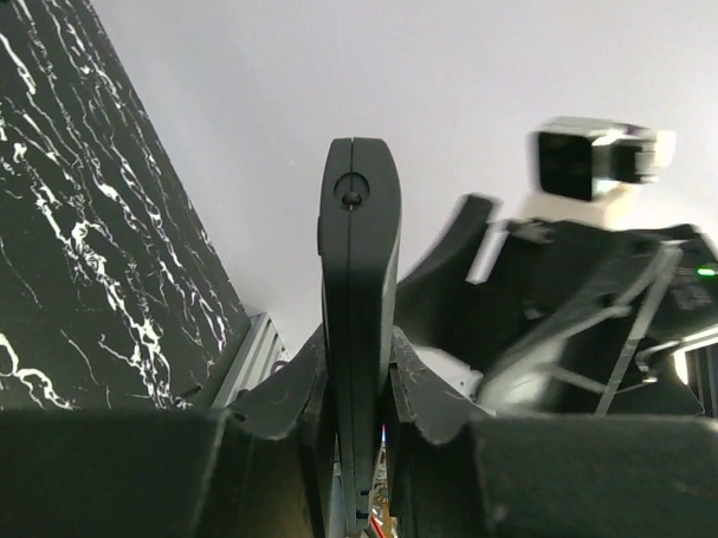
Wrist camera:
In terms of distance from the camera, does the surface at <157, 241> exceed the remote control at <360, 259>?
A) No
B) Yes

B)

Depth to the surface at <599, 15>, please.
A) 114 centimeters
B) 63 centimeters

B)

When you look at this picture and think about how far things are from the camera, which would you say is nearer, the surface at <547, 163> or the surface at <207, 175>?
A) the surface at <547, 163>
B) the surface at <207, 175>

A)

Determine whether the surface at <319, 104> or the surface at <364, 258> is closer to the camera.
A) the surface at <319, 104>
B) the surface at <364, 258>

B)

